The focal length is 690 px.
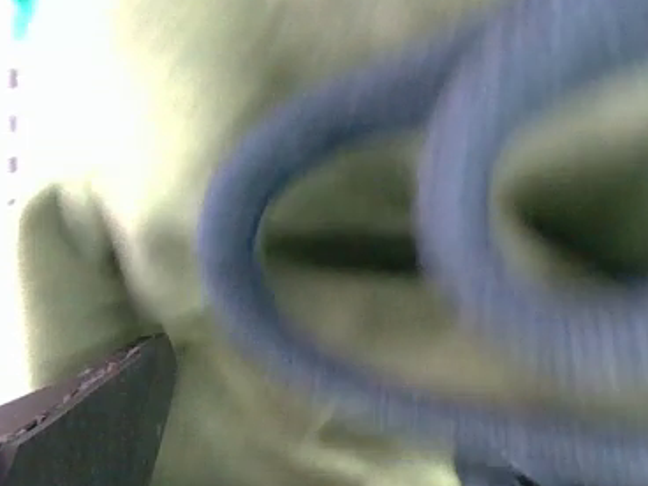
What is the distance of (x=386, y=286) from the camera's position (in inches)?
3.78

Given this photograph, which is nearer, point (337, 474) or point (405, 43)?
point (405, 43)

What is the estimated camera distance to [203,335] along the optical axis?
126 millimetres

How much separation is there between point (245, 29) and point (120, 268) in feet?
0.196

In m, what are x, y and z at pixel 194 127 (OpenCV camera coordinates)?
(-0.017, -0.016, 0.096)

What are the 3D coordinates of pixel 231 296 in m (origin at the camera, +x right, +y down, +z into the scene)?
(-0.013, 0.007, 0.096)

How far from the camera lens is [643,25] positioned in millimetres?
63

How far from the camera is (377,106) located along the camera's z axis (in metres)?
0.081

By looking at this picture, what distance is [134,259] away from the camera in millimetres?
118

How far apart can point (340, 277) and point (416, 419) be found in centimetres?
2.5

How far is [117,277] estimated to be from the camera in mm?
132

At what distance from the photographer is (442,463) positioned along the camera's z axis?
130 mm

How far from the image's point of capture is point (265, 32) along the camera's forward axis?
0.087m

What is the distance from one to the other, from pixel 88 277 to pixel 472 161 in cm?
8.7

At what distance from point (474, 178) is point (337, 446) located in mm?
74

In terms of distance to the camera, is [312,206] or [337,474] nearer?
[312,206]

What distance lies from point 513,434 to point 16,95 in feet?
0.465

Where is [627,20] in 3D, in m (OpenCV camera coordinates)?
(0.028, -0.021, 0.063)

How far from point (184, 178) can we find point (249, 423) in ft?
0.173

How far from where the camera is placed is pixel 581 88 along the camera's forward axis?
0.067 meters
